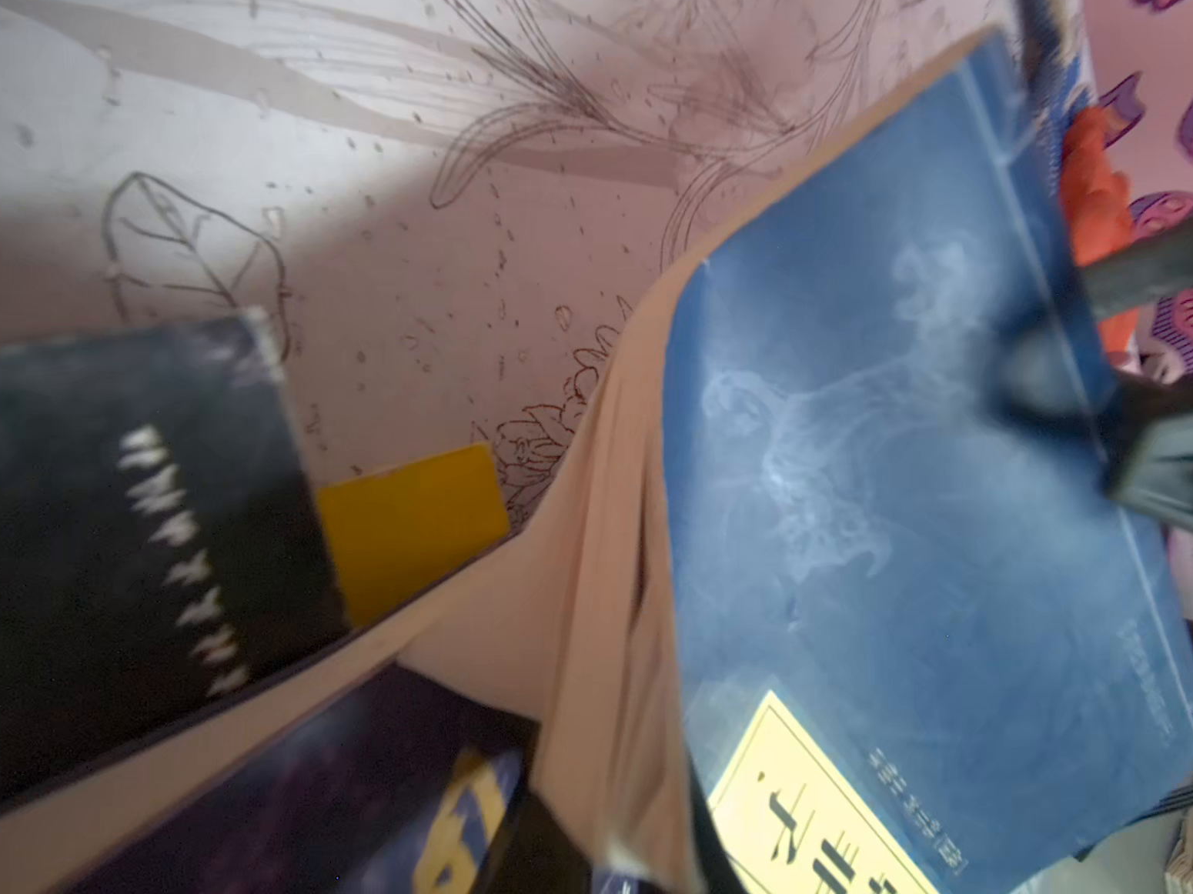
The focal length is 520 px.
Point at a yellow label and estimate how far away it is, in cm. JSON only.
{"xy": [803, 838], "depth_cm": 11.8}
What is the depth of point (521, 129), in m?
0.142
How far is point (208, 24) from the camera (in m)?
0.105
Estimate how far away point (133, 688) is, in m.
0.065
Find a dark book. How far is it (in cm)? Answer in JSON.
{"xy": [121, 575], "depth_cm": 6.3}
